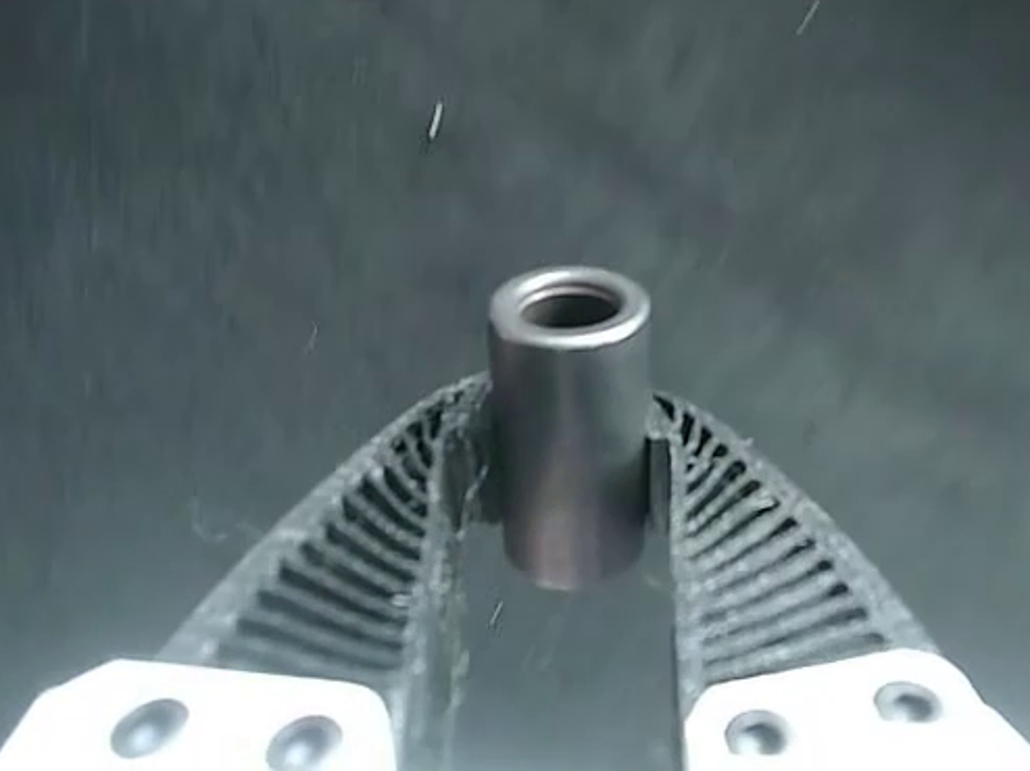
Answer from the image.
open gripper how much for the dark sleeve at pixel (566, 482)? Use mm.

Probably around 24 mm.

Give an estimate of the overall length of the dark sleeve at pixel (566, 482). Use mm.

Somewhere around 43 mm.

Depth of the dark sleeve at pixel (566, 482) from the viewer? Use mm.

Looks like 119 mm.

